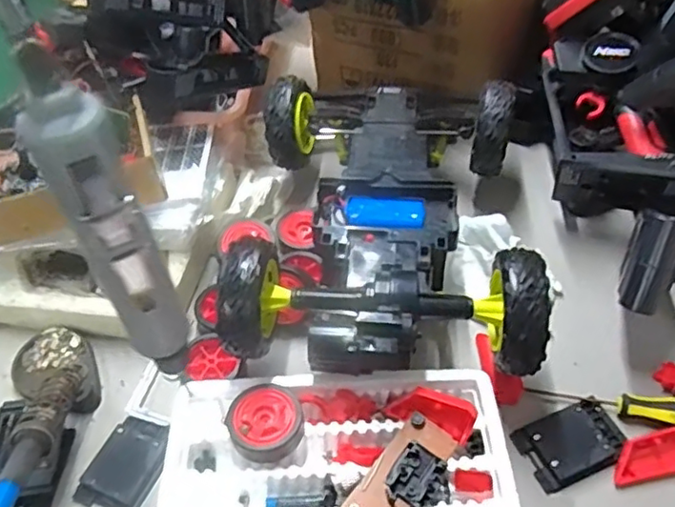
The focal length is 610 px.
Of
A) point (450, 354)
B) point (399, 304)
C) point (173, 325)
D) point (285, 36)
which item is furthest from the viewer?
point (285, 36)

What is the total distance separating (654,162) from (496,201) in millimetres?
165

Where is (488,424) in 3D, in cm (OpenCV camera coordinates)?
(11.6, 13.1, 47.0)

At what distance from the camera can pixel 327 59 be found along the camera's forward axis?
771mm

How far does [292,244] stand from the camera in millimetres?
628

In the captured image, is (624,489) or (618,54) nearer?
(624,489)

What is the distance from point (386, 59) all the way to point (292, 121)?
174mm

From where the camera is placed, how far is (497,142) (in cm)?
60.1

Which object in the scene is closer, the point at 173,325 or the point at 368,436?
the point at 173,325

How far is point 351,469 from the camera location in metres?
0.448

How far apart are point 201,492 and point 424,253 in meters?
0.254

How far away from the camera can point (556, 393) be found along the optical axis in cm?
51.9

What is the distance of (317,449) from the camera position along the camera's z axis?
480 millimetres

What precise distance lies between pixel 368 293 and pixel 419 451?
0.121m

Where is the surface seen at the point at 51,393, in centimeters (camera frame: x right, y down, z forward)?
(-21.7, 10.6, 46.4)

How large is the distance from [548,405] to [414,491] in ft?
0.483

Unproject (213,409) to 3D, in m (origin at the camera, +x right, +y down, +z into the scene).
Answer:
(-0.101, 0.126, 0.497)

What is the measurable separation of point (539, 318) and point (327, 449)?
0.625 feet

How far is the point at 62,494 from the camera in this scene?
19.04 inches

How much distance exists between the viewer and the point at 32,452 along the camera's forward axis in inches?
16.18

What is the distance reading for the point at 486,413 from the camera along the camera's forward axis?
47.5 cm

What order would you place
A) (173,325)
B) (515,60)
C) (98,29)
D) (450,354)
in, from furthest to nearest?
(515,60) → (98,29) → (450,354) → (173,325)
